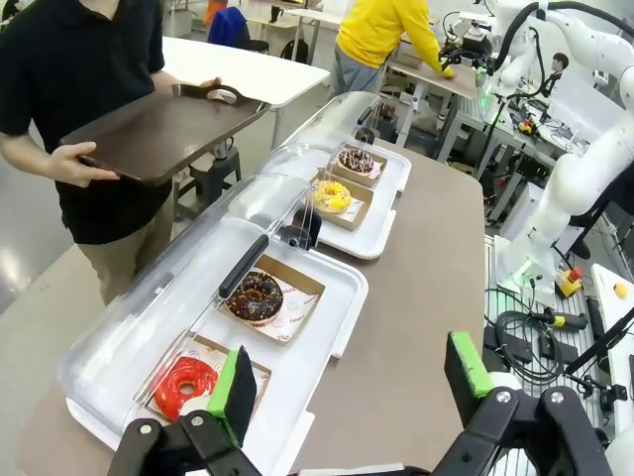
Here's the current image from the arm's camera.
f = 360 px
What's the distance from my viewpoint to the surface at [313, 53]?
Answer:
366.6 cm
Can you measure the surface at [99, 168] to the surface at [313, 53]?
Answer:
376.8 cm
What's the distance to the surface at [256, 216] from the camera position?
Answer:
44.9 cm
